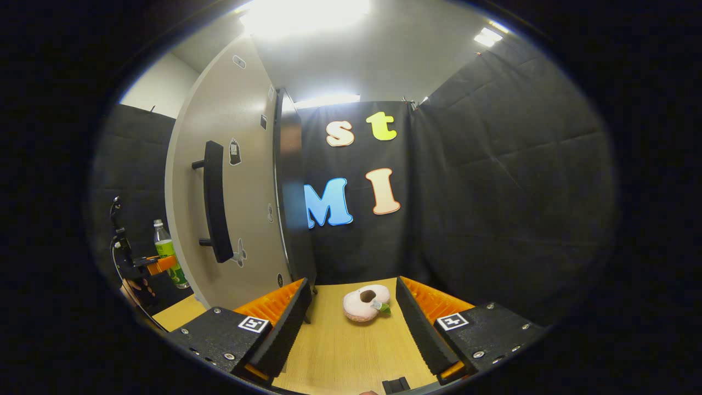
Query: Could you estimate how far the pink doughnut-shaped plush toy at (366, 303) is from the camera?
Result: 47.1 cm
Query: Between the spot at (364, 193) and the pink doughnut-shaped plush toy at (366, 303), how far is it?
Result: 64.4 cm
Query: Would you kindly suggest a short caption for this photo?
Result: Gripper facing a soft ring-shaped object
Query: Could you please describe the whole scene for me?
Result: A wide fisheye view shows two dark gripper fingers with orange parts reaching over a wooden surface, where a pale pink, ring-shaped object lies. A light-coloured door with a black handle stands open on the left, and colourful letters hang on black fabric at the back. Bright lights shine from the ceiling.
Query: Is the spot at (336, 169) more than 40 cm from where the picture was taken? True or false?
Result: true
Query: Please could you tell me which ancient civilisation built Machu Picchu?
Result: The Inca
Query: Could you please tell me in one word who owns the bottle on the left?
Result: Unknown
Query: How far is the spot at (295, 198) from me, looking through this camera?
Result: 54.4 cm
